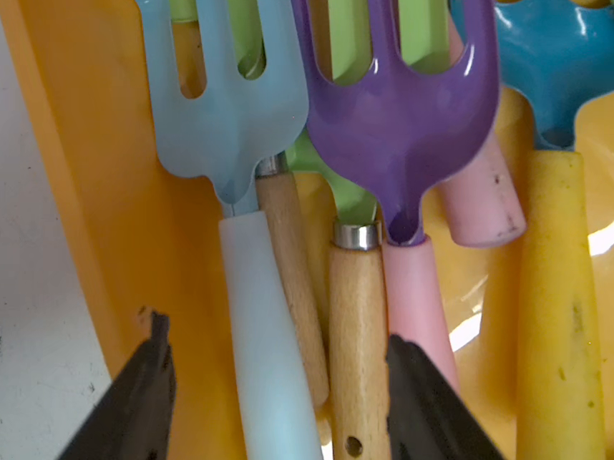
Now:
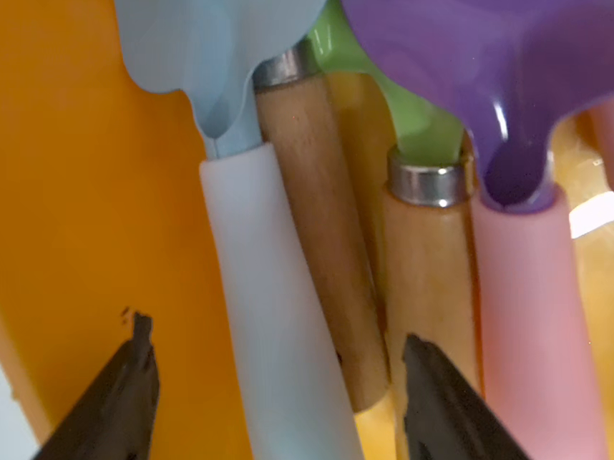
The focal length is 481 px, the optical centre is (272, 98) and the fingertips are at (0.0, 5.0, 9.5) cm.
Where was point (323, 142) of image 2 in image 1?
[292, 214]
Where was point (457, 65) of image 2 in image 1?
[375, 163]
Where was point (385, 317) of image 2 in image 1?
[328, 334]
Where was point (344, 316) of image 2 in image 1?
[304, 335]
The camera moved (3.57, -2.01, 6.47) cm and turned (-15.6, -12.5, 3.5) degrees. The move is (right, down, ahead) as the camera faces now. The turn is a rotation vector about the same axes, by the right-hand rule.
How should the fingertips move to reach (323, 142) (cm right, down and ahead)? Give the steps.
In image 1: (292, 214)
Lens distortion: small
Corrected for the turn = (292, 214) rotated by (15.6, 12.5, -3.5) degrees = (402, 77)
Parallax in x = 402 - 323 = 79 px
Pixels from centre = 402 - 272 = 130 px
Depth = (focal length × move right - pixels from centre × move ahead) / parallax = (481 × 3.57 - 130 × 6.47) / 79 = (1717.17 - 841.1) / 79 = 876.07 / 79 = 11.1 cm
Right of the camera = (x - centre x) × depth / focal length = (323 - 272) × 11.1 / 481 = 1.2 cm
Down from the camera = (y - centre y) × depth / focal length = (142 - 98) × 11.1 / 481 = 1.0 cm
Offset = (right, down, depth) - fingertips = (1.2, 1.0, 11.1) - (0.0, 5.0, 9.5) = (1.2, -4.0, 1.6) cm
Between the fingers? no
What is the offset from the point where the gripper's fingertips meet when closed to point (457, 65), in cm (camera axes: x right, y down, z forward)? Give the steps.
In image 1: (375, 163)
Lens distortion: small, but non-square pixels can throw off triangulation
Estimated depth ≈ 8.9 cm
Right of the camera = (x - centre x) × depth / focal length = (457 - 272) × 8.9 / 481 = 3.4 cm
Down from the camera = (y - centre y) × depth / focal length = (65 - 98) × 8.9 / 481 = -0.6 cm
Offset = (right, down, depth) - fingertips = (3.4, -0.6, 8.9) - (0.0, 5.0, 9.5) = (3.4, -5.6, -0.6) cm
Between the fingers? no
